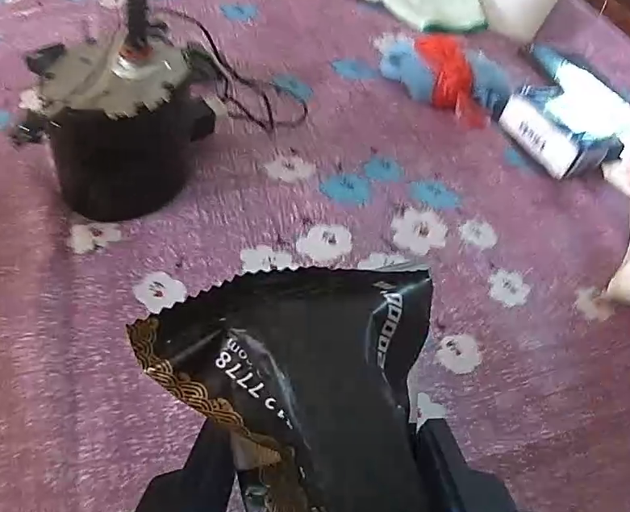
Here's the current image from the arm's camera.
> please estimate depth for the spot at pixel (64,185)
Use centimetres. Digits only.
17.5
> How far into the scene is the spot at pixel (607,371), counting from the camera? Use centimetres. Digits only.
17.0
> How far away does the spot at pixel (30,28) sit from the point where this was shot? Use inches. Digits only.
11.1
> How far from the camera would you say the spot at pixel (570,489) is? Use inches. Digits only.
5.3
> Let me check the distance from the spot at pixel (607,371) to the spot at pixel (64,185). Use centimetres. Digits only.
22.7
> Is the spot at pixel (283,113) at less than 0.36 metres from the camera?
Yes.
